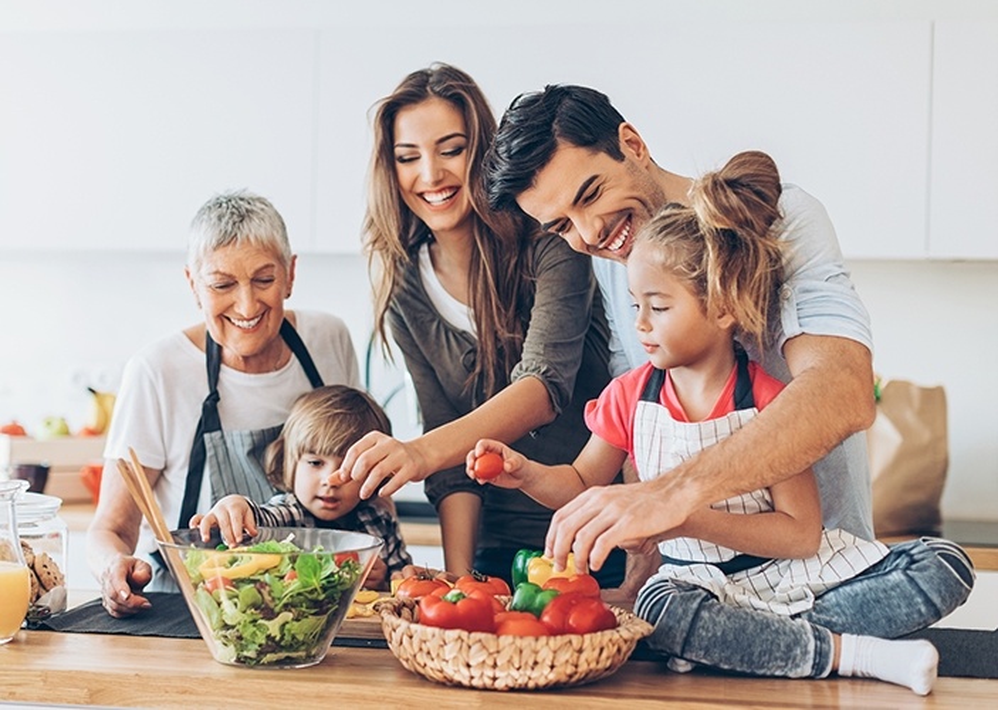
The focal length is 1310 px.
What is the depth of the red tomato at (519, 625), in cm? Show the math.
Opposite edges: (495, 625), (548, 628)
Physical size ≈ 5.3 cm
Size in the image = √((548 − 495)² + (628 − 625)²) = 53 px
Distance = focal length × physical size ÷ size in the image = 1310 × 5.3 ÷ 53 = 131.0 cm
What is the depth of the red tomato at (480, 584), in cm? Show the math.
Opposite edges: (454, 582), (511, 593)
Physical size ≈ 6.7 cm
Size in the image = √((511 − 454)² + (593 − 582)²) = 58 px
Distance = focal length × physical size ÷ size in the image = 1310 × 6.7 ÷ 58 = 151.3 cm
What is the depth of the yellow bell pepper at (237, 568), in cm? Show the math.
Opposite edges: (199, 565), (278, 564)
Physical size ≈ 8.3 cm
Size in the image = √((278 − 199)² + (565 − 564)²) = 79 px
Distance = focal length × physical size ÷ size in the image = 1310 × 8.3 ÷ 79 = 137.6 cm
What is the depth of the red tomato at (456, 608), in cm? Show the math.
Opposite edges: (417, 605), (494, 614)
Physical size ≈ 7.9 cm
Size in the image = √((494 − 417)² + (614 − 605)²) = 78 px
Distance = focal length × physical size ÷ size in the image = 1310 × 7.9 ÷ 78 = 132.7 cm
